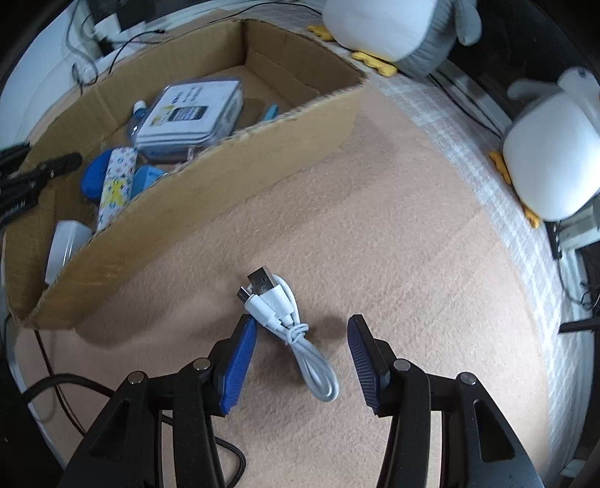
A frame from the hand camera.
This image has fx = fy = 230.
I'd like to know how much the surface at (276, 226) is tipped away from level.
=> 0 deg
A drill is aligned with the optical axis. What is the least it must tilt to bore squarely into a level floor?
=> 17 deg
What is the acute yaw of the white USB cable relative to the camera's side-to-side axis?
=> 53 deg
